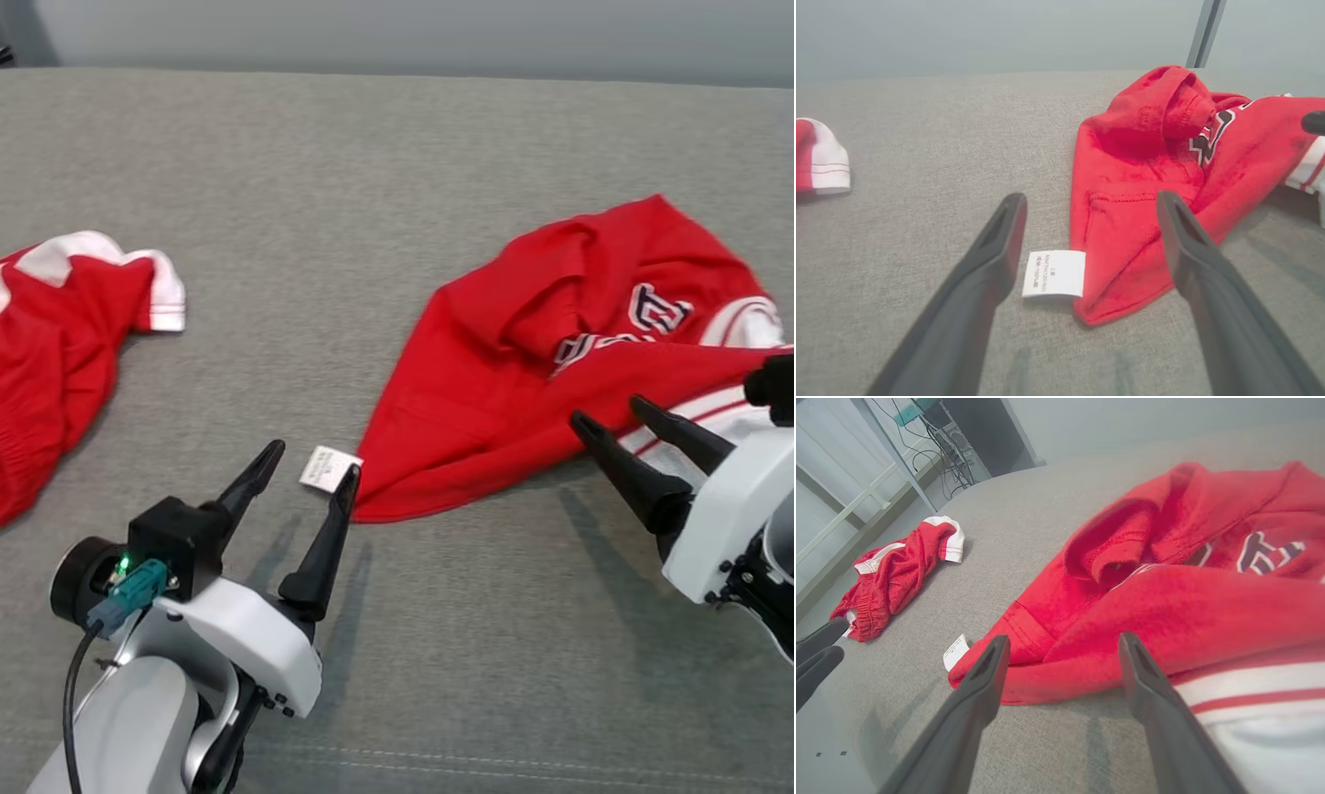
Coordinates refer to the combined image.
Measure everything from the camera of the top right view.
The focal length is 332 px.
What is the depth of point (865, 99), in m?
0.318
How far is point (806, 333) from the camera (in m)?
0.147
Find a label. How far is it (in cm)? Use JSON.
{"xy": [1053, 273], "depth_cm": 17.3}
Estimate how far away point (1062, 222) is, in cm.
21.2
